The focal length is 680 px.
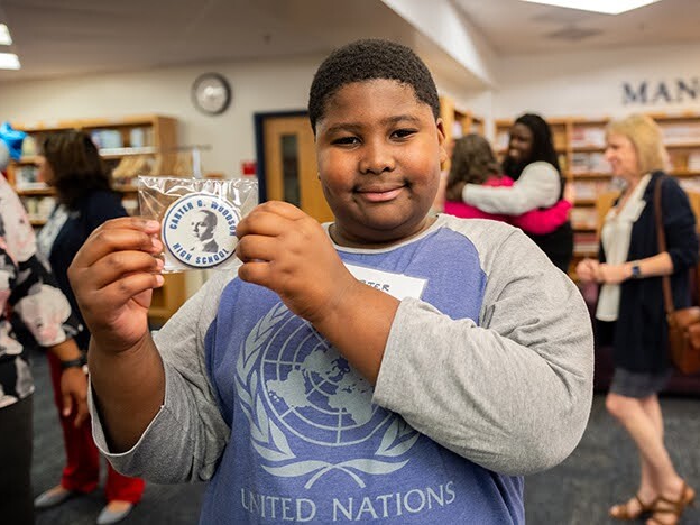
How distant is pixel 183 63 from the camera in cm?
789

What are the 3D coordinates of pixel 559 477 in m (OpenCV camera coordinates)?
(0.98, 1.00, 3.16)

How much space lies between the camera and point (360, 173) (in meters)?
0.77

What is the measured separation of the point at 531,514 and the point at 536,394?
2.38 meters

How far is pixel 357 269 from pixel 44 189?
8.27 m

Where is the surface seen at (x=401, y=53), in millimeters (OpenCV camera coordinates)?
(60, -247, 799)

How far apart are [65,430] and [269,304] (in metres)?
2.62

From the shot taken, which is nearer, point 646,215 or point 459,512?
point 459,512

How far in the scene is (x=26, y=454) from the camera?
1.67 metres

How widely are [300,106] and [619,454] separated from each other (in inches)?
213

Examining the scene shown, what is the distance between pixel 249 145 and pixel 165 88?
1.28 metres

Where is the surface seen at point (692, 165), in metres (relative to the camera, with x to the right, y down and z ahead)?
(4.26, -1.21, 8.41)

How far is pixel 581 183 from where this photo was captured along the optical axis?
8.90 m

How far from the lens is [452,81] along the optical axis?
8.07 meters

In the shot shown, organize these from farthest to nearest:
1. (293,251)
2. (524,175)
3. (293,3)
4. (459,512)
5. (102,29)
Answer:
(102,29)
(293,3)
(524,175)
(459,512)
(293,251)

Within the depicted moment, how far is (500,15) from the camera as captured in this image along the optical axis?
22.2ft

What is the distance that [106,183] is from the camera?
2908mm

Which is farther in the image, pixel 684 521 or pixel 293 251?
pixel 684 521

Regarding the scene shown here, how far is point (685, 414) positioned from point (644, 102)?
5.58 m

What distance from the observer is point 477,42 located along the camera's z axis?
24.5ft

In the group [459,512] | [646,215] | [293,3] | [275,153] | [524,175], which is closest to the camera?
[459,512]

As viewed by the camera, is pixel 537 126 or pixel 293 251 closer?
pixel 293 251

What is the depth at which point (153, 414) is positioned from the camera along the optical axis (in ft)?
2.57
